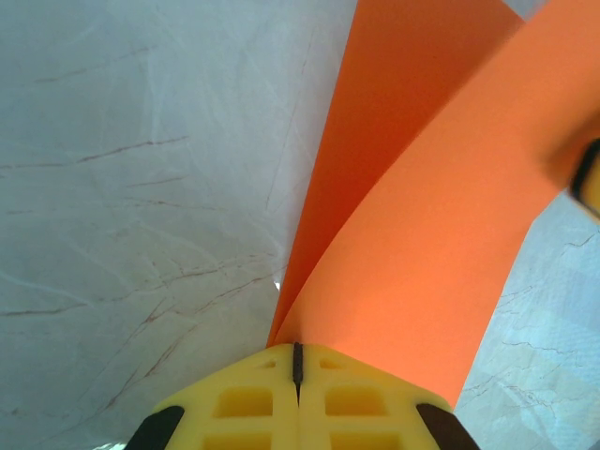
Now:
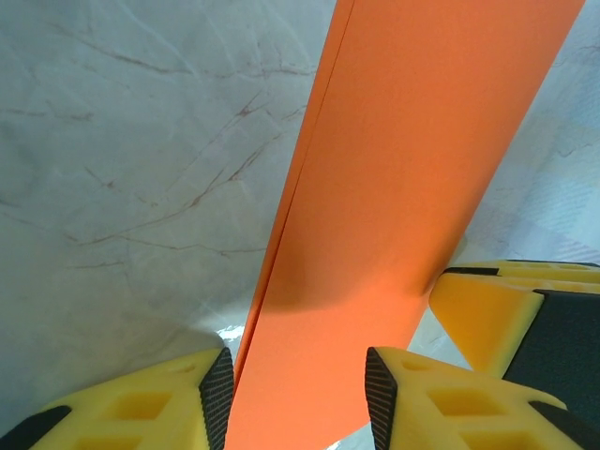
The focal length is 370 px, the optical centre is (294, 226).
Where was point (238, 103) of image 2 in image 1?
[141, 314]
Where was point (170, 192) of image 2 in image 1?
[81, 402]
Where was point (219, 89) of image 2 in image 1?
[118, 309]
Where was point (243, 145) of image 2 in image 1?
[155, 345]
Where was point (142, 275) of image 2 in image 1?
out of view
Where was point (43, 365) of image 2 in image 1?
out of view
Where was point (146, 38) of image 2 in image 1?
[34, 292]
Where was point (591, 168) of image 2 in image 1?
out of view
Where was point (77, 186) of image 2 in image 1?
out of view
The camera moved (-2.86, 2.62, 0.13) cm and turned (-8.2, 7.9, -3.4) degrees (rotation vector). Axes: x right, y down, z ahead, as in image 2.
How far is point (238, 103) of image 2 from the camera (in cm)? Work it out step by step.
Same point in image 1: (141, 314)
Lens distortion: small
With the camera's turn undone = (141, 314) rotated by (8.2, -7.9, 3.4) degrees = (78, 253)
Parallax in x = 78 - 238 = -160 px
Pixels from centre = 78 - 294 = -216 px
Depth = (focal length × move right - pixels from centre × move ahead) / parallax = (370 × (-2.86) - (-216) × 0.13) / (-160) = (-1058.2 - (-28.08)) / (-160) = -1030.12 / (-160) = 6.4 cm
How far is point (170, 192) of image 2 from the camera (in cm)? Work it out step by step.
Same point in image 1: (81, 402)
Lens distortion: small
With the camera's turn undone = (81, 402) rotated by (8.2, -7.9, 3.4) degrees = (12, 339)
Parallax in x = 12 - 170 = -158 px
Pixels from centre = 12 - 294 = -282 px
Depth = (focal length × move right - pixels from centre × move ahead) / parallax = (370 × (-2.86) - (-282) × 0.13) / (-158) = (-1058.2 - (-36.66)) / (-158) = -1021.54 / (-158) = 6.5 cm
